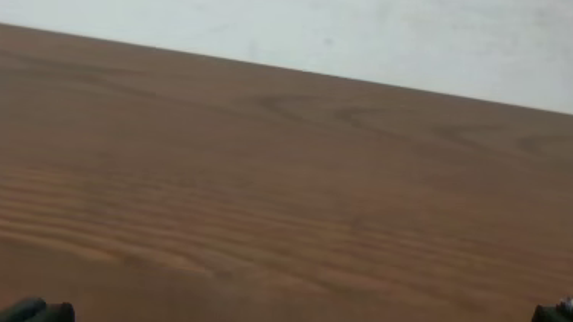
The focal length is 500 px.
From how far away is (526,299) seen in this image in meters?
0.34

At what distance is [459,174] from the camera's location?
466 millimetres

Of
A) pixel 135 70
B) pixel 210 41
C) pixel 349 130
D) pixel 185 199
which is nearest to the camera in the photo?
pixel 185 199

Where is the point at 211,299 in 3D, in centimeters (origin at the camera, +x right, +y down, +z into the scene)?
(-4.5, 8.5, 30.7)

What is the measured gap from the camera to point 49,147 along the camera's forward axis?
1.357 feet

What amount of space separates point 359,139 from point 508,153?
162mm

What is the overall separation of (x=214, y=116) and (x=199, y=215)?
0.491ft

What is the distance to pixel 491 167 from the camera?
48.5cm

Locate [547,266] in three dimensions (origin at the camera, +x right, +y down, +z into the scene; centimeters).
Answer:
(20.1, 8.1, 37.3)

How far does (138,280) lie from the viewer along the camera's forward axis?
1.023ft

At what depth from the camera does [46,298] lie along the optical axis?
29.2 centimetres

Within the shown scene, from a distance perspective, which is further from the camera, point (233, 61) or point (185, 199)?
point (233, 61)

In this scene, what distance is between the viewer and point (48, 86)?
49.8cm

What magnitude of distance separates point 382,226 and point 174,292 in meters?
0.17

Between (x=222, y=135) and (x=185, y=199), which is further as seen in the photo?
(x=222, y=135)

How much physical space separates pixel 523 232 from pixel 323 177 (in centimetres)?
17.3

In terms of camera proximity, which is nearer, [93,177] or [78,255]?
[78,255]

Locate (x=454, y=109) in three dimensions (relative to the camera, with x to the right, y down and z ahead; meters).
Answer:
(0.202, -0.062, 0.586)

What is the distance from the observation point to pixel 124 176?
0.40 m

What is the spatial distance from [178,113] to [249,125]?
0.232ft

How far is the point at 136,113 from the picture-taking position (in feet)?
1.56

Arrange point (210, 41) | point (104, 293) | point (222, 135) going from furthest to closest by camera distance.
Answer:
point (210, 41)
point (222, 135)
point (104, 293)

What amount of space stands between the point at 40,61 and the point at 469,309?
486 millimetres
